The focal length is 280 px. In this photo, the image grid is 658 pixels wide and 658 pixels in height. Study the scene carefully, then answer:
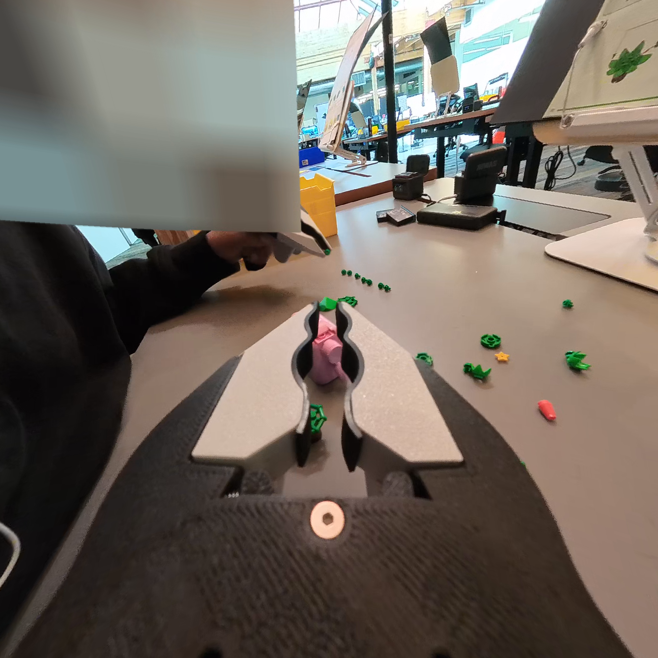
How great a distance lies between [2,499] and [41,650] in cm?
22.2

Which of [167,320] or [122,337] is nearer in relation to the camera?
[122,337]

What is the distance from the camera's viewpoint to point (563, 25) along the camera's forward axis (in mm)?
299

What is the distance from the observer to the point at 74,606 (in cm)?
4.3

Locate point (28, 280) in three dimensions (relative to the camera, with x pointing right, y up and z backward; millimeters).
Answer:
(-270, 43, -248)

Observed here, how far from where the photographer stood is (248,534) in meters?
0.048

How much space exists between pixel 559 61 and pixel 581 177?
11.541 ft

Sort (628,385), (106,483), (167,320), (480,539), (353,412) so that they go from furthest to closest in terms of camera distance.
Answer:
(167,320) → (106,483) → (628,385) → (353,412) → (480,539)

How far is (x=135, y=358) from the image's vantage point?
35.1 cm

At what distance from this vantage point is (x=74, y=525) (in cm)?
18.9

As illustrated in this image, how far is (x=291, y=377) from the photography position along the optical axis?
0.282ft

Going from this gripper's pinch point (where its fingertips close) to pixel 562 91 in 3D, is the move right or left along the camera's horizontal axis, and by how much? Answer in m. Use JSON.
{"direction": "right", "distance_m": 0.247}

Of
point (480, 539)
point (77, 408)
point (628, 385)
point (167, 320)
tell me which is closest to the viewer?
point (480, 539)

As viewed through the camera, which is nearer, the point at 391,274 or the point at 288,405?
the point at 288,405

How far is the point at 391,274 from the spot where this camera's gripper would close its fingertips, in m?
0.264

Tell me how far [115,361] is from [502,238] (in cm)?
54.6

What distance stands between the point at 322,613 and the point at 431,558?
0.019 m

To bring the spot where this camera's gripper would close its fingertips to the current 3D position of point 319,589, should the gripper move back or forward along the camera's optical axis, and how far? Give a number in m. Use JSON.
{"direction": "back", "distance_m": 0.111}

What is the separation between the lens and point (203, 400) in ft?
0.256

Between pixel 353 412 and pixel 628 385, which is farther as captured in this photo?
pixel 628 385

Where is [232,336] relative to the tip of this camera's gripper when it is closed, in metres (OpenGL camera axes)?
(-0.120, -0.024, -0.192)

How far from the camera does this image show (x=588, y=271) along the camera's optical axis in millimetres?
303

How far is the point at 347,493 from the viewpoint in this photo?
0.558 ft

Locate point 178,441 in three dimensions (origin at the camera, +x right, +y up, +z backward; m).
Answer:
(-0.037, -0.027, -0.067)

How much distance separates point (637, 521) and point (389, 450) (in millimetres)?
163

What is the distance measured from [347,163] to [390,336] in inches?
58.60

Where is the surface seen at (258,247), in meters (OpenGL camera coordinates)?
(-0.099, 0.114, -0.388)
